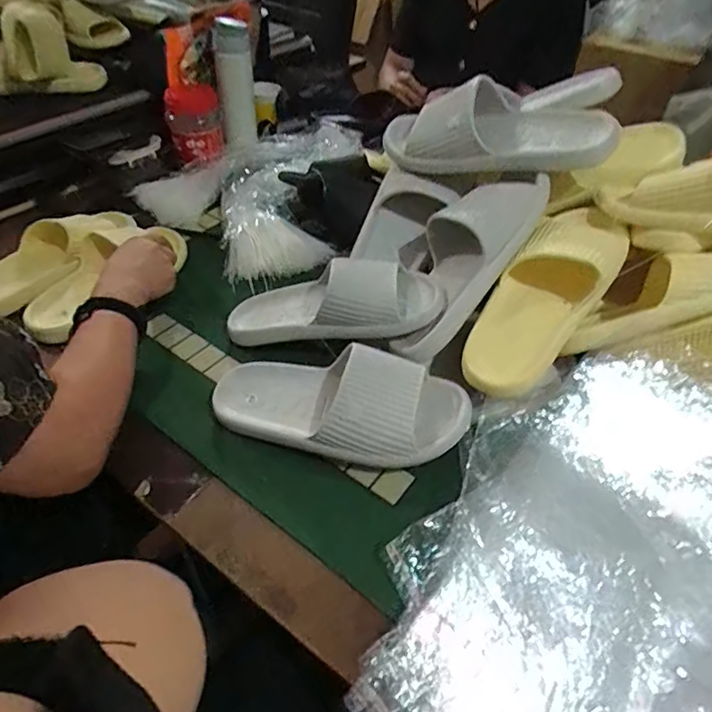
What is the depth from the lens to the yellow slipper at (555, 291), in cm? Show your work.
Edge pixels: (605, 216), (475, 390)
Actual span across the line of sight: about 23.3 cm
Apparent span = sqrt((605 - 475)^2 + (390 - 216)^2) = 217 px
Focal length: about 520 px
Depth = focal length * actual span / apparent span = 520 * 23.3 / 217 = 55.8 cm
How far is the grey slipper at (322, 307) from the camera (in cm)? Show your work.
Edge pixels: (230, 313), (445, 301)
Actual span across the line of sight: about 25.6 cm
Apparent span = sqrt((445 - 230)^2 + (313 - 301)^2) = 215 px
Depth = focal length * actual span / apparent span = 520 * 25.6 / 215 = 61.9 cm
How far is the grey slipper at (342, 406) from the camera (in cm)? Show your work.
Edge pixels: (227, 372), (463, 437)
Actual span across the line of sight: about 25.1 cm
Apparent span = sqrt((463 - 227)^2 + (437 - 372)^2) = 245 px
Depth = focal length * actual span / apparent span = 520 * 25.1 / 245 = 53.3 cm
